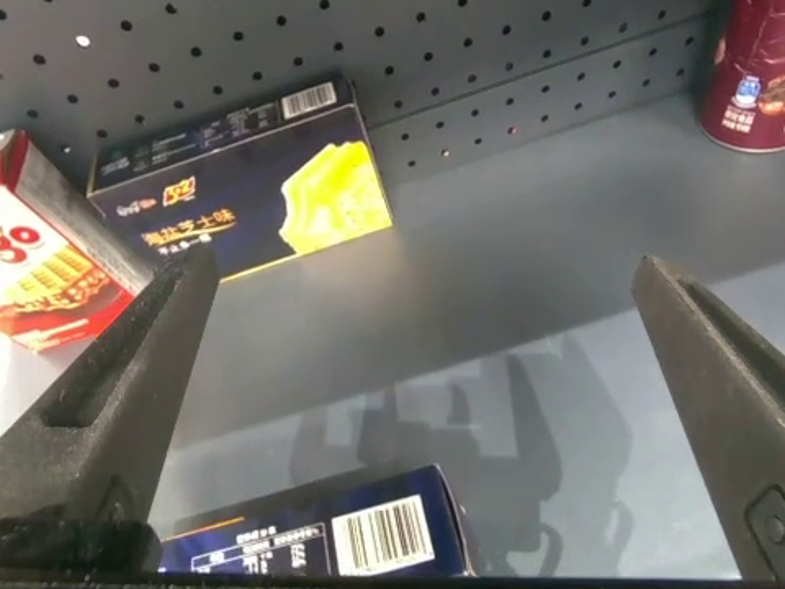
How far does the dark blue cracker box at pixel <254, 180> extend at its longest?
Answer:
Roughly 158 millimetres.
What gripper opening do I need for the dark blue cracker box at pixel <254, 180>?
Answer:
Looks like 105 millimetres.
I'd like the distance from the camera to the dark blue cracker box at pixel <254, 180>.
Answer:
About 316 millimetres.
